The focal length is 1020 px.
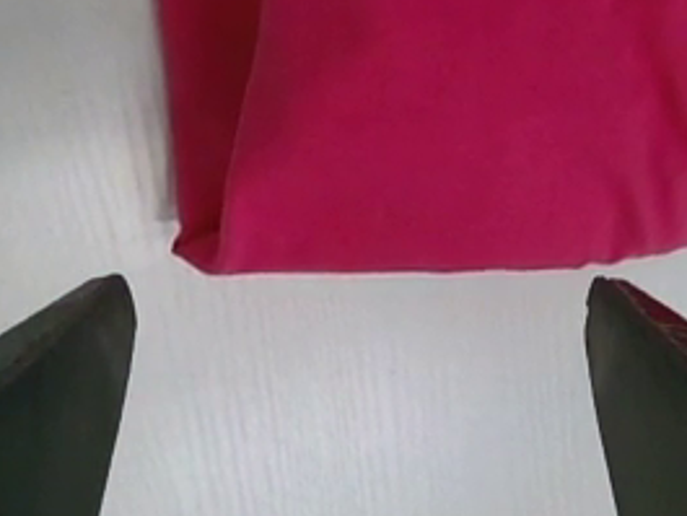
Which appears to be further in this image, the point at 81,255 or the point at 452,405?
the point at 452,405

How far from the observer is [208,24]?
0.257 metres

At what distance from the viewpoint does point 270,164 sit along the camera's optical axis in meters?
0.247

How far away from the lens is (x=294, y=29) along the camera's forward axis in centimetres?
23.7

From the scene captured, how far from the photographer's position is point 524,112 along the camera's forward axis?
261 millimetres

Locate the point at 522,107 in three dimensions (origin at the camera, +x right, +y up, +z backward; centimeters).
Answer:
(4.6, 3.9, -26.0)

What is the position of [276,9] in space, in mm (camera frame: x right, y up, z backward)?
(-16, 59, -236)

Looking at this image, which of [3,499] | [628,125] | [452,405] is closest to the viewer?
[3,499]

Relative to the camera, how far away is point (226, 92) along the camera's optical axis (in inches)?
10.35

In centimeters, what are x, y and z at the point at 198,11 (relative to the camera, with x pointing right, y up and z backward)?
(-3.7, 6.3, -25.7)

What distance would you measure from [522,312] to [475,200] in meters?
0.097

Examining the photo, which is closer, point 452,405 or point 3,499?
point 3,499

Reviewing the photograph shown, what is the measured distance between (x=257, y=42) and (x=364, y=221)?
0.054m

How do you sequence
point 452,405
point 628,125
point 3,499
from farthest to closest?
point 452,405 → point 628,125 → point 3,499

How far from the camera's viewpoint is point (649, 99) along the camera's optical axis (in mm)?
276

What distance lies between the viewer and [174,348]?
1.025 feet

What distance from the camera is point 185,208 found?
28.3cm

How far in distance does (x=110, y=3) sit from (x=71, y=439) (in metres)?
0.164

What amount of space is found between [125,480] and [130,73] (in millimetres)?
133

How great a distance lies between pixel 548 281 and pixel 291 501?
0.116 meters

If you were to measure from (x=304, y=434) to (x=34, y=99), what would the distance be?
0.145 meters

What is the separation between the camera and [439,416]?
36.2cm
